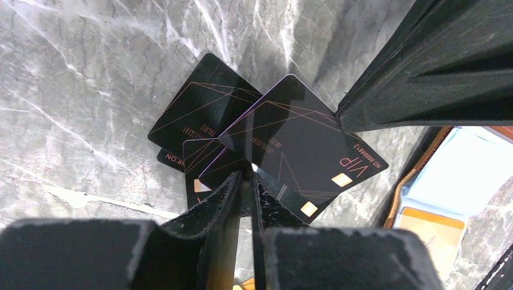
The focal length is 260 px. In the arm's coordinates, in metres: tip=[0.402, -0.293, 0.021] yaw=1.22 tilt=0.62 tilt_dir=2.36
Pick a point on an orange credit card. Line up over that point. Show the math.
Orange credit card: at (438, 229)
Going straight down, the gripper lands at: (241, 170)
Error right in the picture ≈ 0.168 m
Error up in the picture ≈ -0.071 m
Picture right, in the arm's axes = (cos(yaw), sin(yaw)) = (cos(1.22), sin(1.22)) = (0.344, 0.939)
Picture up, in the arm's axes = (-sin(yaw), cos(yaw)) = (-0.939, 0.344)
Move = error right × picture right + error up × picture up = 0.168 × (0.344, 0.939) + (-0.071) × (-0.939, 0.344) = (0.124, 0.133) m
New position = tip + move = (0.402, -0.293) + (0.124, 0.133) = (0.526, -0.160) m
Distance to move = √(0.124² + 0.133²) = 0.182 m
Lined up before moving (within 0.02 m)? 0.182 ≥ 0.02, so no
